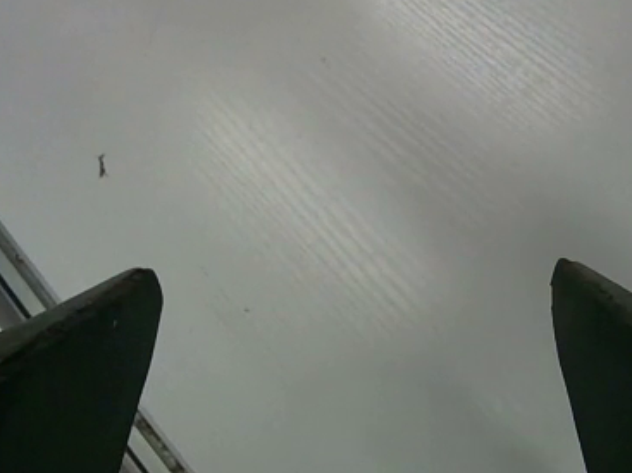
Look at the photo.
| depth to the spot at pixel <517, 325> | 10.7 inches. |
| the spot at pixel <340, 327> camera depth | 12.1 inches. |
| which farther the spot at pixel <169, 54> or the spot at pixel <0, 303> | The spot at pixel <0, 303>. |
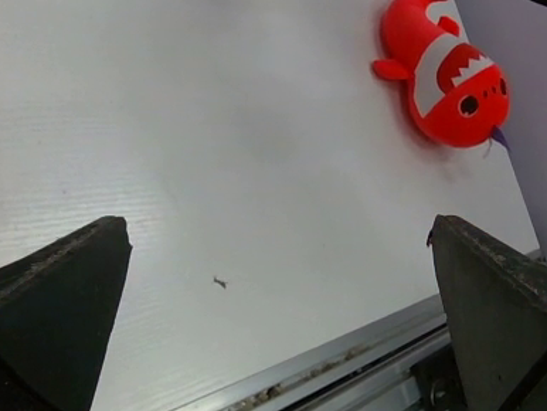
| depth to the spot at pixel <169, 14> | 17.6 inches. |
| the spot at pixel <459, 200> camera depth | 25.8 inches. |
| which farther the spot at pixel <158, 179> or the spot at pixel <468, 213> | The spot at pixel <468, 213>. |
